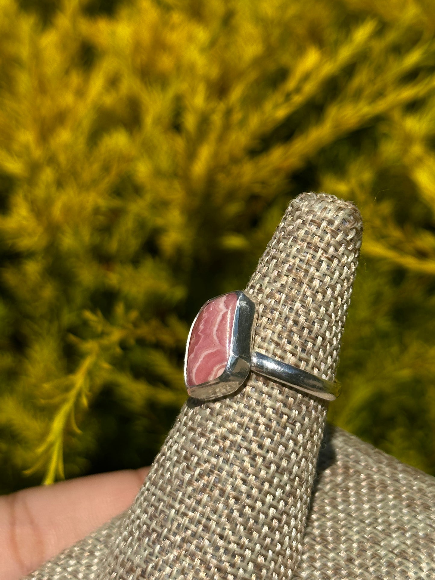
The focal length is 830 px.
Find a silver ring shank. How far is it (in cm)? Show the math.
Location: (293, 376)
Opposite edges: (250, 359), (339, 394)
Size in the image = √((339 - 250)² + (394 - 359)²) = 96 px
Actual size ≈ 1.5 cm
Depth = focal length · actual size / size in the image = 830 · 1.5 / 96 = 13.0 cm
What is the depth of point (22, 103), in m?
0.17
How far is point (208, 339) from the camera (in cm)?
13.8
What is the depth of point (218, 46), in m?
0.17
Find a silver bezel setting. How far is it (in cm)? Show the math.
Location: (235, 350)
Opposite edges: (210, 399), (252, 296)
Size in the image = √((252 - 210)² + (399 - 296)²) = 111 px
Actual size ≈ 1.8 cm
Depth = focal length · actual size / size in the image = 830 · 1.8 / 111 = 13.5 cm
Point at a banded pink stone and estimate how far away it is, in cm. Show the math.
Location: (210, 340)
Opposite edges: (197, 384), (229, 292)
Size in the image = √((229 - 197)² + (384 - 292)²) = 97 px
Actual size ≈ 1.6 cm
Depth = focal length · actual size / size in the image = 830 · 1.6 / 97 = 13.7 cm
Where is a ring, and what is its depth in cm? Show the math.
Location: (235, 352)
Opposite edges: (190, 330), (335, 398)
Size in the image = √((335 - 190)² + (398 - 330)²) = 160 px
Actual size ≈ 2.6 cm
Depth = focal length · actual size / size in the image = 830 · 2.6 / 160 = 13.5 cm
